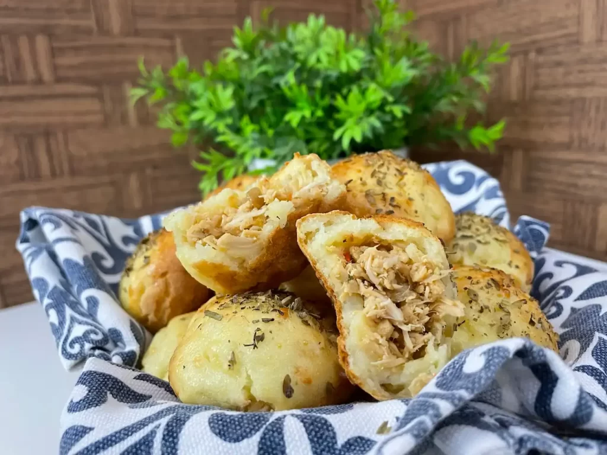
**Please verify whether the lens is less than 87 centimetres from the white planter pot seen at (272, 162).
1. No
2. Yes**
2

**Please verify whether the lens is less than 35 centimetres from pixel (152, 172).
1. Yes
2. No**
2

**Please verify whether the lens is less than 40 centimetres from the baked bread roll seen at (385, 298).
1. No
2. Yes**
2

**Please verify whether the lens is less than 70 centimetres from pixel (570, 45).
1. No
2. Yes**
2

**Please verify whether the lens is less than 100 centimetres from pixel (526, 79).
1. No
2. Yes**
2

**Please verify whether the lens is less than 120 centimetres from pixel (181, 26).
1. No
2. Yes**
2

